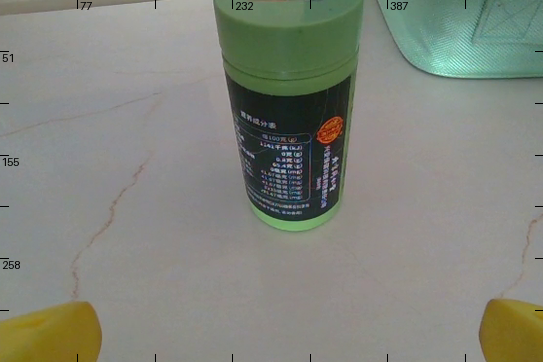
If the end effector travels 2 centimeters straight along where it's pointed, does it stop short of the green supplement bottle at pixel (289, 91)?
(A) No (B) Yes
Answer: B
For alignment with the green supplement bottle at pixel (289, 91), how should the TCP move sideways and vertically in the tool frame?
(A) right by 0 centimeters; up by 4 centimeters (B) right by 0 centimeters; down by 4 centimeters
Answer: A
